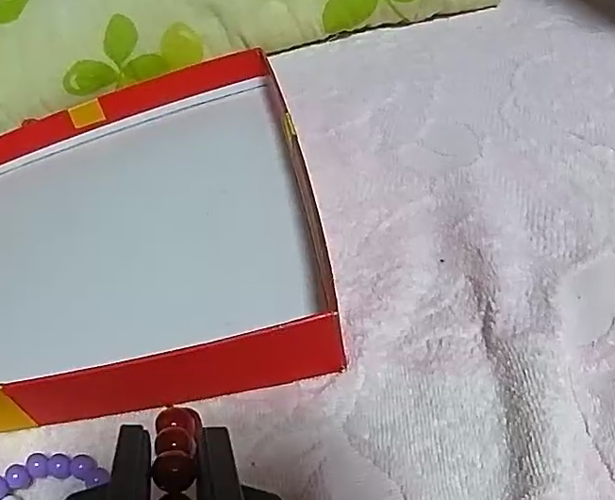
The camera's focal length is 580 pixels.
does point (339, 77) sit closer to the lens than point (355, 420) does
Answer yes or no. No
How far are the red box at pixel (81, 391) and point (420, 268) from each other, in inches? 5.8
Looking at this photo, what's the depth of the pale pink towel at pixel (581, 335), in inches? 7.9
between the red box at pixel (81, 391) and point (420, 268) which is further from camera point (420, 268)
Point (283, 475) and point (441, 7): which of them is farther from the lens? point (441, 7)
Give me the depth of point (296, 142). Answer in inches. 11.3
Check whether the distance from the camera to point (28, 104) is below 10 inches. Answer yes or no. No
